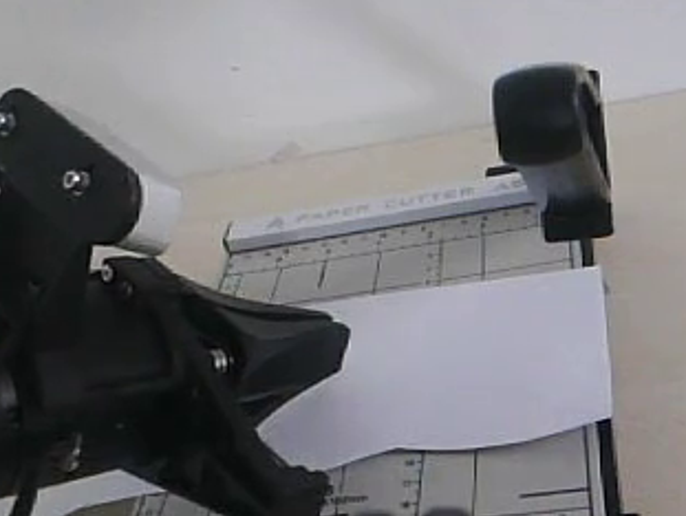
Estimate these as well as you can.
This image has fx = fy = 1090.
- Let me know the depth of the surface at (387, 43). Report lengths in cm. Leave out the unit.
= 64.9
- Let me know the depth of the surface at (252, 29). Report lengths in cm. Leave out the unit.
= 65.8
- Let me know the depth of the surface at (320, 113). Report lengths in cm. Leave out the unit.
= 68.6
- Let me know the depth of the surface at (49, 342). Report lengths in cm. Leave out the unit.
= 32.4
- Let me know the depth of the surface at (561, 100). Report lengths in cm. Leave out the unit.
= 30.1
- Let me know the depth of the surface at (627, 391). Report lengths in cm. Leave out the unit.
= 44.9
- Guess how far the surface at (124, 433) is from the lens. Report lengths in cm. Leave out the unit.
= 34.7
